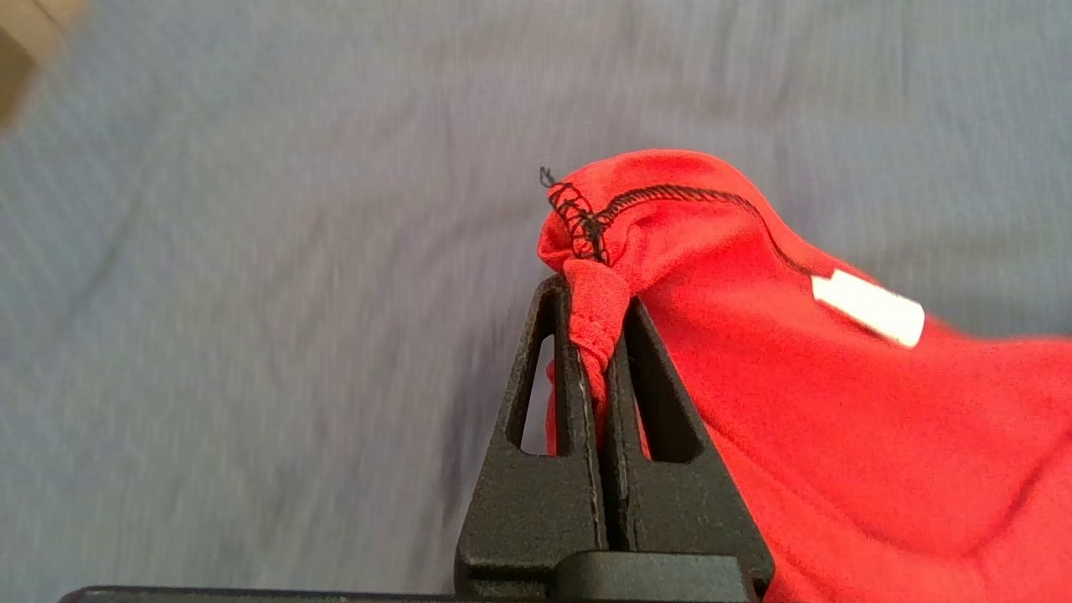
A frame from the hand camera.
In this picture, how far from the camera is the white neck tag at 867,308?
5.9 in
